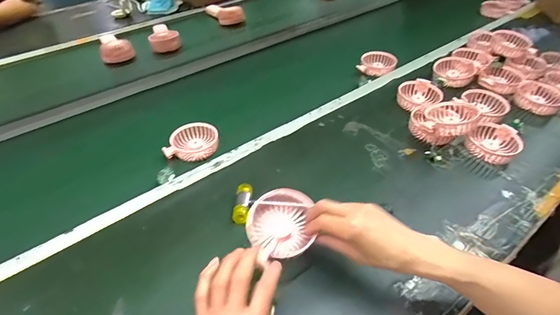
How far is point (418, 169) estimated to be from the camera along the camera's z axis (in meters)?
0.602

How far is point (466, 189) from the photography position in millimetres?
584

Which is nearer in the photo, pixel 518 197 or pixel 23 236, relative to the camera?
pixel 518 197

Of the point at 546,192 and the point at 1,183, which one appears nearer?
the point at 546,192

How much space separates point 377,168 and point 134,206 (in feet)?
1.352

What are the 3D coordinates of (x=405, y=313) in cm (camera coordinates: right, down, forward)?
(15.8, 19.6, 42.3)

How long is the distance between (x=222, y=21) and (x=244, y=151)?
2.286 ft

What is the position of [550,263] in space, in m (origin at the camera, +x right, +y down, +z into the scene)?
(0.872, 0.343, 1.086)

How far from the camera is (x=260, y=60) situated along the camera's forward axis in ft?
3.287

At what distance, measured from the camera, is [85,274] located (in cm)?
44.2

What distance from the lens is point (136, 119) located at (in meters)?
0.785

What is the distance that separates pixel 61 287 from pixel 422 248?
1.466 ft

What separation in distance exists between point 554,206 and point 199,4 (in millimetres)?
1201

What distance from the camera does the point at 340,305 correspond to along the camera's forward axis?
42.4 cm

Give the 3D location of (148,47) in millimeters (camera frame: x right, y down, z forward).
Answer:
(-395, -329, 1010)

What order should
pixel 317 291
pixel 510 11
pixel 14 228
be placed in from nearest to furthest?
1. pixel 317 291
2. pixel 14 228
3. pixel 510 11

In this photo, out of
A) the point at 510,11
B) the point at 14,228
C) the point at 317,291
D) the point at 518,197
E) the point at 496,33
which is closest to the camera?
the point at 317,291

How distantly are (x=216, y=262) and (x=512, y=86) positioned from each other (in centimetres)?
75.6

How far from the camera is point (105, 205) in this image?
765 millimetres

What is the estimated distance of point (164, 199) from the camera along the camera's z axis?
52.0 centimetres

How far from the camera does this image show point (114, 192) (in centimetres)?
77.4

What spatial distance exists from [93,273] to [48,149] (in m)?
0.423

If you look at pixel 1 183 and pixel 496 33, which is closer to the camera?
pixel 1 183
